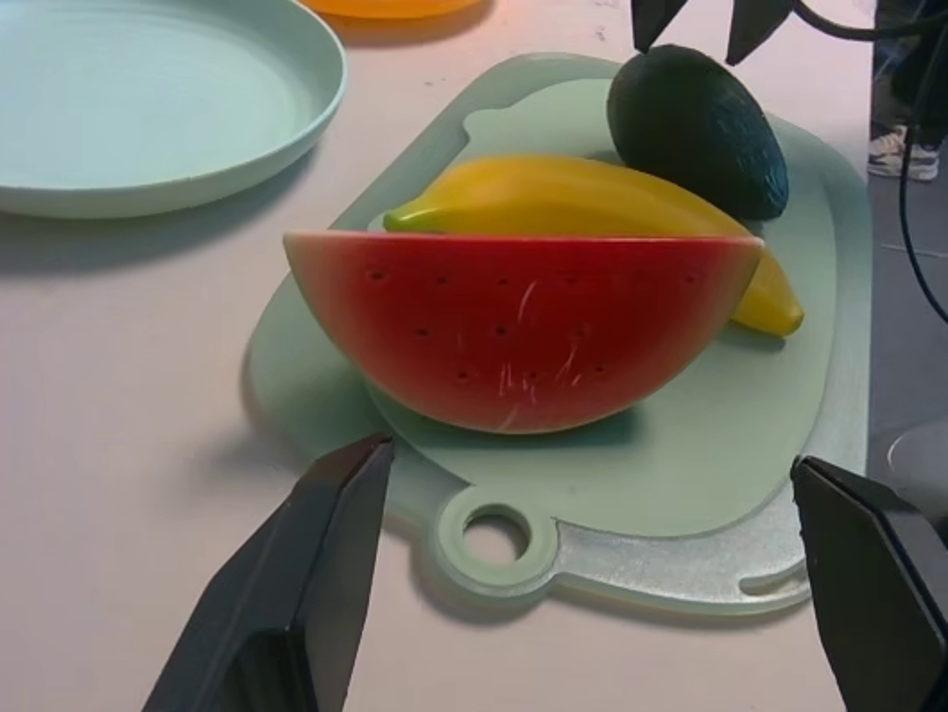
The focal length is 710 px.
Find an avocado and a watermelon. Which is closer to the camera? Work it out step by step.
Avocado: pixel (687, 124), depth ≈ 31.2 cm
Watermelon: pixel (491, 332), depth ≈ 19.8 cm
Depths: 19.8 < 31.2
Closer to the camera: watermelon
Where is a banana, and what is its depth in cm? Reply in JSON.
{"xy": [504, 196], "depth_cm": 27.7}
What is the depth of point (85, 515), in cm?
19.6
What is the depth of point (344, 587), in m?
0.10
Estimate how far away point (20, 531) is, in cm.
19.0
